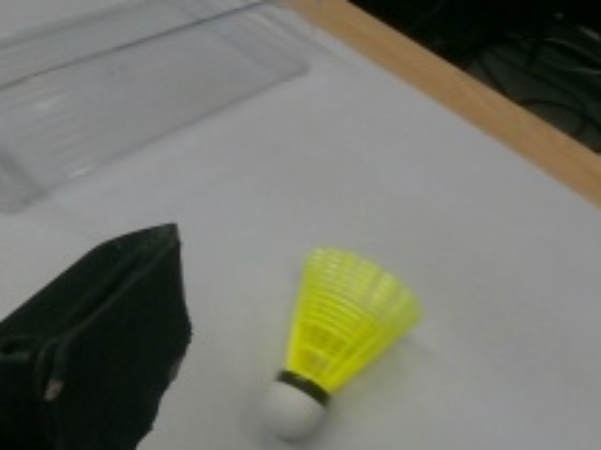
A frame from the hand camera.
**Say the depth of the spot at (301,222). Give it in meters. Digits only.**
0.364

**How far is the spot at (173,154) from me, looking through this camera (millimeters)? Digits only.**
391

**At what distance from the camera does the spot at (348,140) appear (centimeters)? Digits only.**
42.5

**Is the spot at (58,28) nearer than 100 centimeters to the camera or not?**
Yes

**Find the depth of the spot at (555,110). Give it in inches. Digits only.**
67.1

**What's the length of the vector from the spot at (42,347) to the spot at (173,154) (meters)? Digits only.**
0.337

